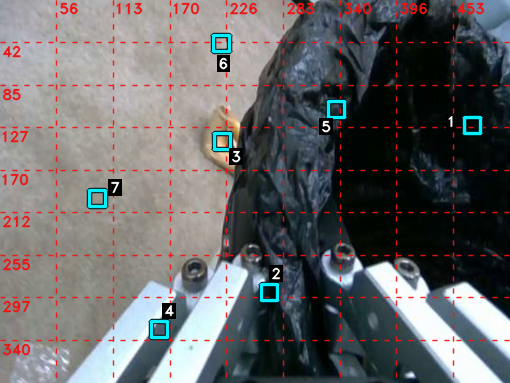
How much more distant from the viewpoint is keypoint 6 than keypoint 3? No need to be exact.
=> 9 in
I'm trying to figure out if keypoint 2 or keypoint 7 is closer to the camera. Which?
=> Keypoint 2
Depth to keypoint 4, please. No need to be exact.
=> 3 in
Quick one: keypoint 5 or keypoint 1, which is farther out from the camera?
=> Keypoint 1
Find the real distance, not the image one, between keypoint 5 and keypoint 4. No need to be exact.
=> 4 in
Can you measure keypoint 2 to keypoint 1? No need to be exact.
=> 7 in
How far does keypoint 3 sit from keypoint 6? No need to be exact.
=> 13 in
